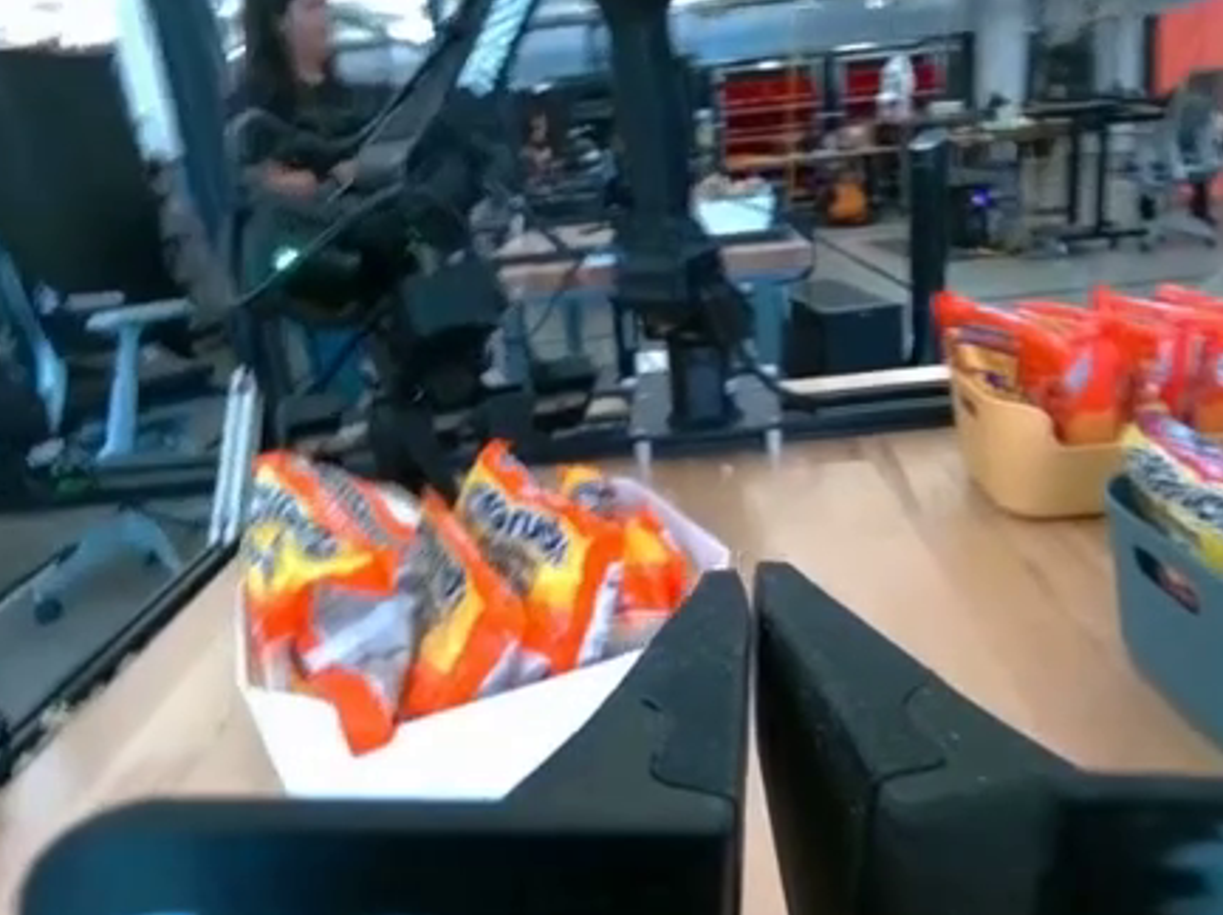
gripper aperture needed for the orange Maruchan packet at (x=467, y=608)? Give it in metres.
0.039 meters
